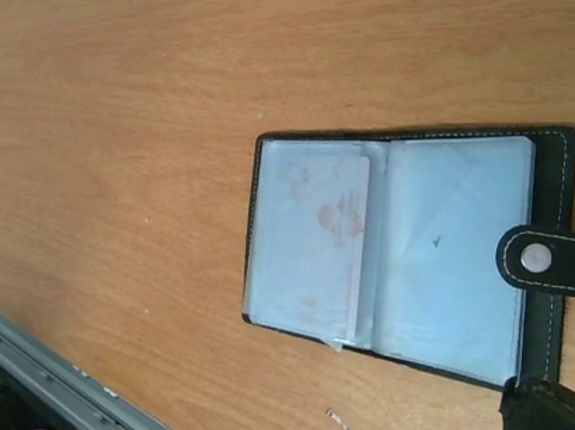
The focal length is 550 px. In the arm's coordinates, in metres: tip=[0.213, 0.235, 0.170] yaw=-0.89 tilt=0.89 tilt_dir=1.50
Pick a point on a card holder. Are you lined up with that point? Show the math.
Card holder: at (421, 248)
Where the gripper would land if it went straight down: (517, 329)
Gap right in the image ≈ -0.037 m
Gap up in the image ≈ 0.031 m
Image right, in the arm's axes = (cos(yaw), sin(yaw)) = (cos(-0.89), sin(-0.89)) = (0.629, -0.777)
Image up, in the arm's axes = (-sin(yaw), cos(yaw)) = (0.777, 0.629)
Move = gap right × image right + gap up × image up = -0.037 × (0.629, -0.777) + 0.031 × (0.777, 0.629) = (0.001, 0.048) m
Target = tip + move = (0.213, 0.235) + (0.001, 0.048) = (0.214, 0.283) m
Distance to move = √(0.001² + 0.048²) = 0.048 m
Lined up (within 0.02 m)? 0.048 ≥ 0.02, so no
